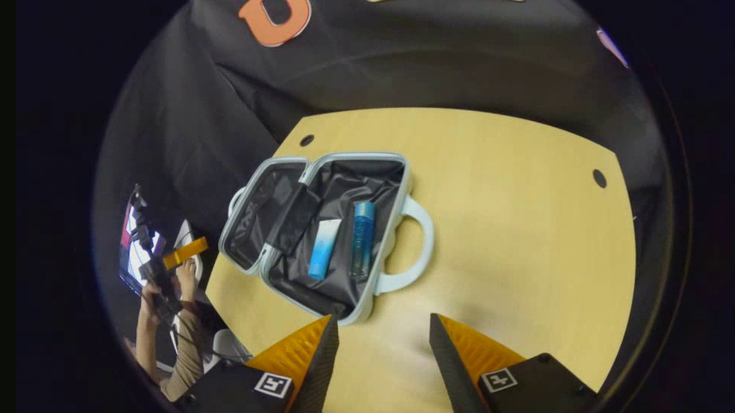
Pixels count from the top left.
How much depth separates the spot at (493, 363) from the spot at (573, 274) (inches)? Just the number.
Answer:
7.3
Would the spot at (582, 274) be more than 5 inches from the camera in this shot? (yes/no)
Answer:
Yes
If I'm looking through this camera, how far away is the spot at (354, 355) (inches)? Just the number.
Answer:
13.1
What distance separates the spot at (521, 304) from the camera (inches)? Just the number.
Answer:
11.1
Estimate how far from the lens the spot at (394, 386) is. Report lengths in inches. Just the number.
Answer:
11.3
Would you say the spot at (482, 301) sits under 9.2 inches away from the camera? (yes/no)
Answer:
No
